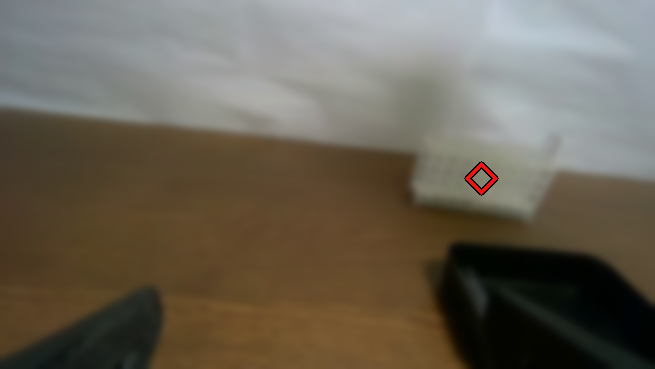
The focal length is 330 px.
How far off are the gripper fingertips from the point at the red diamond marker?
Approximately 43.4 cm.
